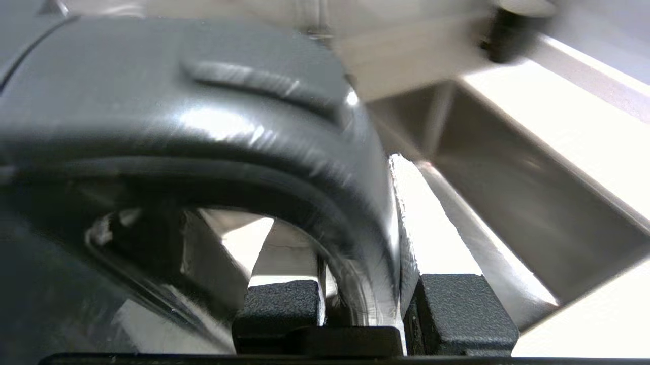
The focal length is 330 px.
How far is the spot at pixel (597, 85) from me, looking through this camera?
I'd estimate 50.6 cm.
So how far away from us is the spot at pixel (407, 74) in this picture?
Roughly 52.1 cm.
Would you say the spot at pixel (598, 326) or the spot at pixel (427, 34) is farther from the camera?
The spot at pixel (427, 34).
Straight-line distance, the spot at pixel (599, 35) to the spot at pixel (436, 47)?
Approximately 24.6 cm.
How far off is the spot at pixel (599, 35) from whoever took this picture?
It's about 49.2 cm away.
